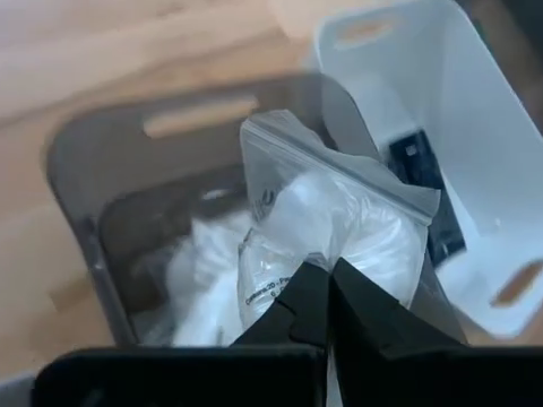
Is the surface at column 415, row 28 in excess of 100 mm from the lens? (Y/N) Y
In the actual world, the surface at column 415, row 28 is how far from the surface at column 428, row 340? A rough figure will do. 261 mm
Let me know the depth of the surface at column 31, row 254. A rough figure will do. 188 mm
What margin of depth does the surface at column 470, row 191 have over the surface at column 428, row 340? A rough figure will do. 235 mm
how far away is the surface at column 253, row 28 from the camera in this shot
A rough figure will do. 283 mm
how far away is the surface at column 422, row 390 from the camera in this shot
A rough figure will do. 43 mm
